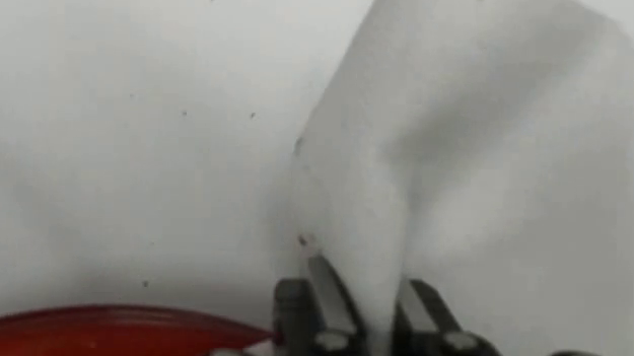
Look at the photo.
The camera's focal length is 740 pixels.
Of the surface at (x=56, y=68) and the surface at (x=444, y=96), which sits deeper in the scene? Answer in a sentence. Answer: The surface at (x=56, y=68) is farther.
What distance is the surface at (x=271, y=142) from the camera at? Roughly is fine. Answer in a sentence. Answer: That's 23 cm.
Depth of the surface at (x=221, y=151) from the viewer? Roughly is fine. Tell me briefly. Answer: 22 cm, roughly.
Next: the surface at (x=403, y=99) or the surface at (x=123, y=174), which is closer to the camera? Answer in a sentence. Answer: The surface at (x=403, y=99) is the nearer one.
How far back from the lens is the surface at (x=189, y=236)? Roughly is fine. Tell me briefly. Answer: About 22 cm.
